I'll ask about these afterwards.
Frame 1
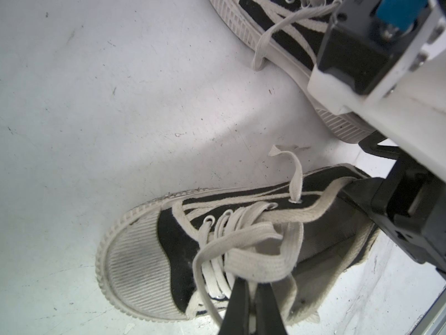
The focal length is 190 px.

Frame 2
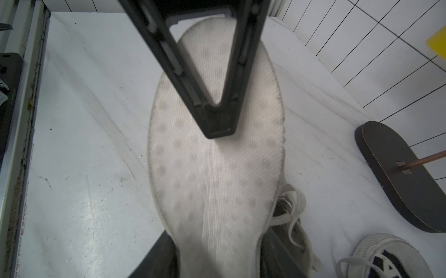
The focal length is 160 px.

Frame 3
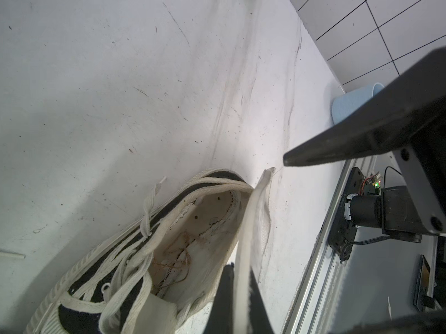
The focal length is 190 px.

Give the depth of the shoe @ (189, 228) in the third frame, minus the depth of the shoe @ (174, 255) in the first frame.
3.7 in
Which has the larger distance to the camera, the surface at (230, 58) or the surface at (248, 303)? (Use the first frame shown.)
the surface at (230, 58)
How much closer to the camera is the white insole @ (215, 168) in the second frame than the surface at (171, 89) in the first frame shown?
3.8 in
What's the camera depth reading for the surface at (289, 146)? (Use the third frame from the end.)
approximately 7.5 in
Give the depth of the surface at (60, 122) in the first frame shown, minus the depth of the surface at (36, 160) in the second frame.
-1.9 in
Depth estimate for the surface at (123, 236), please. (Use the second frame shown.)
approximately 7.6 in
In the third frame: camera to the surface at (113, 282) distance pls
approximately 5.5 in
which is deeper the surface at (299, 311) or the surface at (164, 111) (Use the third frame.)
the surface at (299, 311)
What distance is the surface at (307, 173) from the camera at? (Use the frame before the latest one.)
approximately 11.6 in
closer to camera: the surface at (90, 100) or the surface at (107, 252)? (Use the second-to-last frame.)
the surface at (107, 252)
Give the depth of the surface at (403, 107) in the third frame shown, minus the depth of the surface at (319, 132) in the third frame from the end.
-4.8 in
